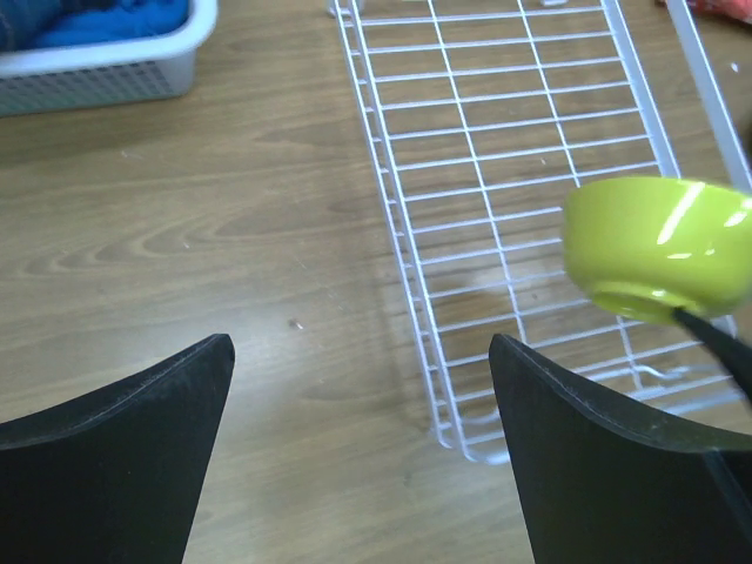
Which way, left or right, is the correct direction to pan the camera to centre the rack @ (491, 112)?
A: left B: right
B

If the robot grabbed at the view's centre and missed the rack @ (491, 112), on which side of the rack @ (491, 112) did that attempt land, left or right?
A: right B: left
B

